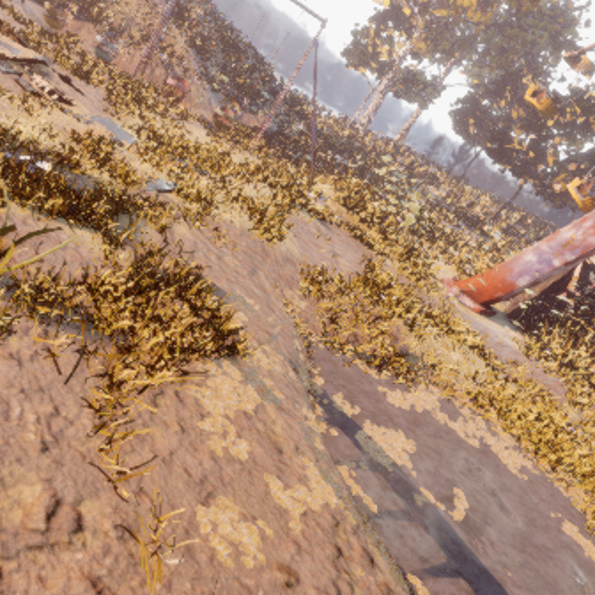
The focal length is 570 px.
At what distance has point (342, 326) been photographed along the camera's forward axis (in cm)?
1323

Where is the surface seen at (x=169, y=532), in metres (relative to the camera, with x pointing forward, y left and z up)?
(5.10, 1.22, -2.20)

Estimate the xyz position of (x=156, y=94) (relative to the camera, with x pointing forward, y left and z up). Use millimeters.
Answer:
(22679, 5791, 8159)

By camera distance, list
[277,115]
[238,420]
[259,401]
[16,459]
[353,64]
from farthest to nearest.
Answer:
[353,64]
[277,115]
[259,401]
[238,420]
[16,459]

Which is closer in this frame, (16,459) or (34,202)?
(16,459)

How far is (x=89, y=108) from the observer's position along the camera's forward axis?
16.5 m

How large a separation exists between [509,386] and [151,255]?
39.2 feet

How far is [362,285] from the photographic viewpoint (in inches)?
621

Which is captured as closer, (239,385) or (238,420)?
(238,420)

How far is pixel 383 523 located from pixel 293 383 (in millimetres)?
2513

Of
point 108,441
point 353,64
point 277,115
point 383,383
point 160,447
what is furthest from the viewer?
point 353,64

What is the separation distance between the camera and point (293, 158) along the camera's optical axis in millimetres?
33622

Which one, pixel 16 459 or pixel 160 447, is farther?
pixel 160 447

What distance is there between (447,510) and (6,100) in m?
12.9

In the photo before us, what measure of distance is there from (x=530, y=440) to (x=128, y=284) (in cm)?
1140

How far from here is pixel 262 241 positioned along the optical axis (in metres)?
14.0

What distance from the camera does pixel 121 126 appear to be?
55.4ft

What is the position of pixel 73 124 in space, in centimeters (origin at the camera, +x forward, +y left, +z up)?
(1333, 548, 418)

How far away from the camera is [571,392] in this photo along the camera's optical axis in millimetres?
20287

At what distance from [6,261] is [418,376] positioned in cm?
1052

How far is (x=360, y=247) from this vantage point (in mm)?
20763

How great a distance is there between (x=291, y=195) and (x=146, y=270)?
10.9 m

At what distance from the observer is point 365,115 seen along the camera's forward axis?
60638 millimetres
